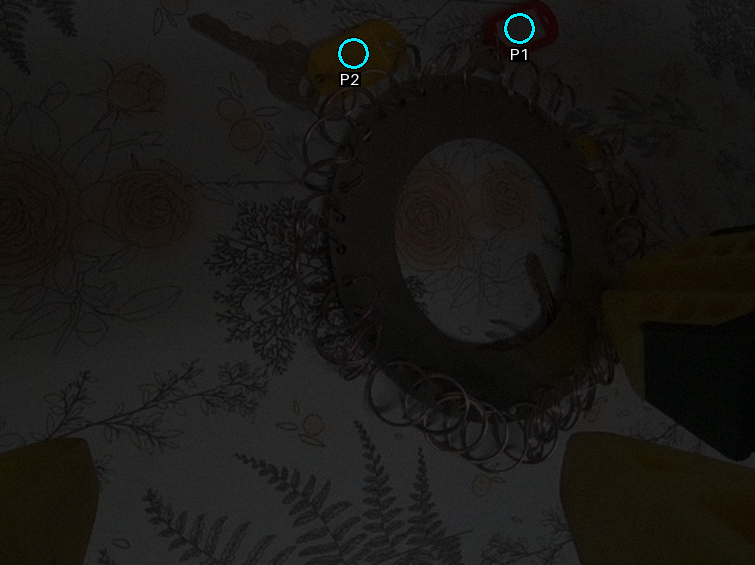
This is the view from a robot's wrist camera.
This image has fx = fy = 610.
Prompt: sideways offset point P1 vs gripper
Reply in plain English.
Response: Looks like 8.9 centimetres to the right.

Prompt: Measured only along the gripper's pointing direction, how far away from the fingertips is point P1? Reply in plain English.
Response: About 22.2 centimetres along the axis.

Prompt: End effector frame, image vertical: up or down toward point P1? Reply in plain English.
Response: I'd say up.

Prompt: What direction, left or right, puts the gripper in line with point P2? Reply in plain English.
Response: Point P2? right.

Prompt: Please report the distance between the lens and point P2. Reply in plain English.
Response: Close to 23.4 centimetres.

